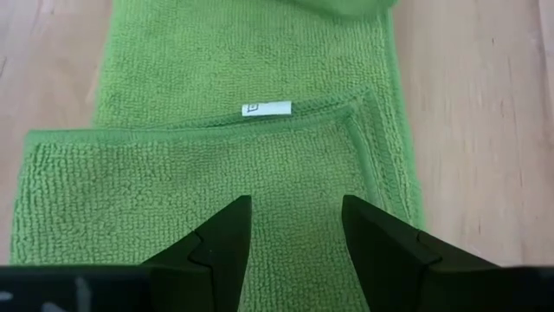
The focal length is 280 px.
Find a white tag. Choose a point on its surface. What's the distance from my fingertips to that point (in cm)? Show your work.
Where the fingertips would meet: at (303, 205), depth ≈ 10.9 cm
White tag: at (266, 109), depth ≈ 13.0 cm
Forward = object depth - fingertip depth = 13.0 - 10.9 = 2.1 cm
Right of the fingertips ≈ -1.5 cm
Down from the fingertips ≈ -4.0 cm
Distance = sqrt(forward^2 + right^2 + down^2) = sqrt(2.1^2 + (-1.5)^2 + (-4.0)^2) = 4.8 cm
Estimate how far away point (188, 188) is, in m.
0.12
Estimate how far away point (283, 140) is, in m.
0.13
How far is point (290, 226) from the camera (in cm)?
11.7
